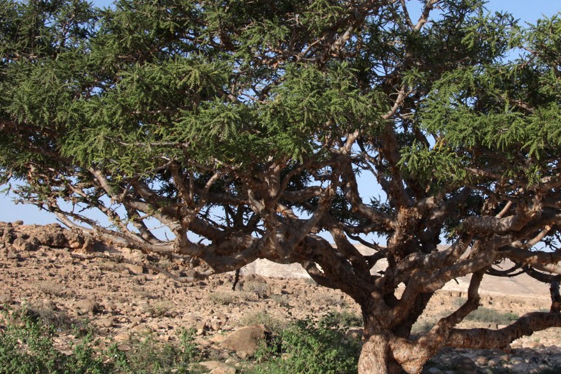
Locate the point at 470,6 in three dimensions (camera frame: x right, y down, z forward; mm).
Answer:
(2793, -2654, 11107)

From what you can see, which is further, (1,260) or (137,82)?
(1,260)

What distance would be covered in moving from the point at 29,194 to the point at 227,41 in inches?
128

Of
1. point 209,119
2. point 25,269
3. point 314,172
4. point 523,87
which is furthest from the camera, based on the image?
point 25,269

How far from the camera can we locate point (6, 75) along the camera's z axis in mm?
10276

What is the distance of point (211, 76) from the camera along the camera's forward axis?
28.3 ft

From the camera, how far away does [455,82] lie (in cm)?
948

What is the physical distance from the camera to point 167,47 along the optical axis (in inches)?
414

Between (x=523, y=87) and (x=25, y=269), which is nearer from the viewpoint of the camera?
(x=523, y=87)

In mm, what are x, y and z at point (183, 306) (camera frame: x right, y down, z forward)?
(-2566, 3203, 20946)

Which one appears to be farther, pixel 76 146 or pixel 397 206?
pixel 397 206

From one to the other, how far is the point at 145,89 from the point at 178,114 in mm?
567

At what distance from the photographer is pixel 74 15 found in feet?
35.3

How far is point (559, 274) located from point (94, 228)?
706cm

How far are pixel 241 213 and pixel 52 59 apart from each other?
3634 mm

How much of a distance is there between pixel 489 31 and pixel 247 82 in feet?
10.3

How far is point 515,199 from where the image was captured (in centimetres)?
1017

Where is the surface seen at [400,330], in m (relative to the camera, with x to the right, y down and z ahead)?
(1.98, 2.37, 12.55)

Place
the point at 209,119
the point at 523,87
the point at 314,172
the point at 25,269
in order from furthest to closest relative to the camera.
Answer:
the point at 25,269 > the point at 314,172 > the point at 523,87 > the point at 209,119

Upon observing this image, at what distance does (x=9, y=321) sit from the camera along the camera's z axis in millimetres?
13600

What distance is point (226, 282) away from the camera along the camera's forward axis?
2662cm

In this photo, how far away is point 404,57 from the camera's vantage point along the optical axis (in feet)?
35.1

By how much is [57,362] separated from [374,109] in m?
5.61
